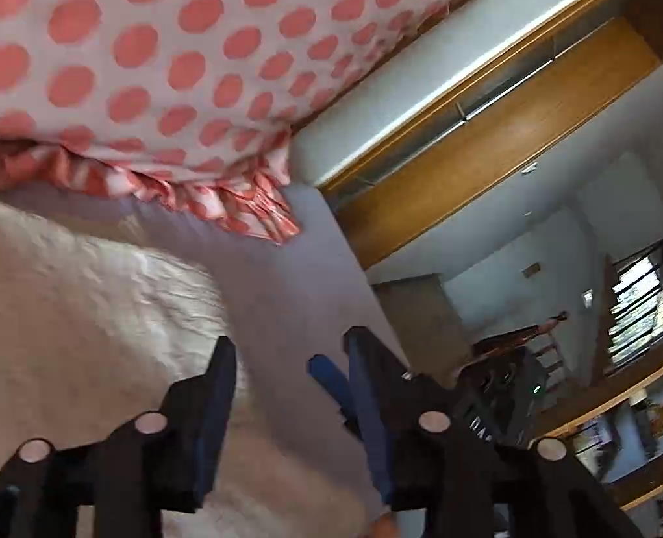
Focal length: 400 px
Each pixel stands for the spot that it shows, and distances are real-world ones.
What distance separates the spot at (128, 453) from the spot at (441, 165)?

1632 millimeters

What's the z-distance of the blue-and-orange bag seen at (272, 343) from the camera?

Not in view

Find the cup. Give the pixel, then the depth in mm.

Can't see any cup

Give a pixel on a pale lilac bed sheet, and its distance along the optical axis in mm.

(315, 254), 502 millimeters

